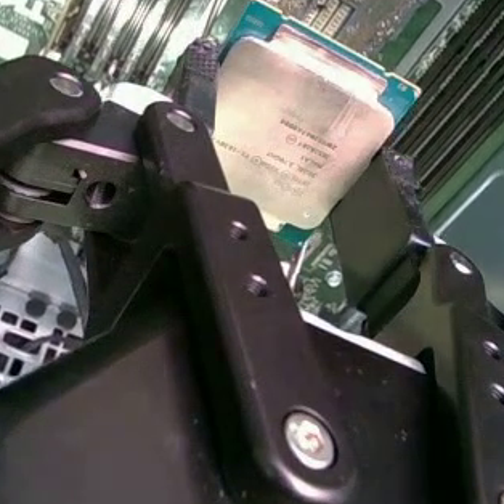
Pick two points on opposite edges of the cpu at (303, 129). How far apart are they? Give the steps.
Physical size ≈ 4.1 cm
Endpoints: (217, 79), (367, 166)
Size in the image = √((367 − 217)² + (166 − 79)²) = 173 px
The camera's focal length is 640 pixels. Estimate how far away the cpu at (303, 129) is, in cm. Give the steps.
Distance from the camera = focal length × physical size ÷ size in the image = 640 × 4.1 ÷ 173 = 15.2 cm
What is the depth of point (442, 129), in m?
0.248
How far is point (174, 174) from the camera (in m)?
0.096
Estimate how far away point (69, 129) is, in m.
0.100
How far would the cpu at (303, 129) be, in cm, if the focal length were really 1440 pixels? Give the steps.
Distance from the camera = focal length × physical size ÷ size in the image = 1440 × 4.1 ÷ 173 = 34.1 cm
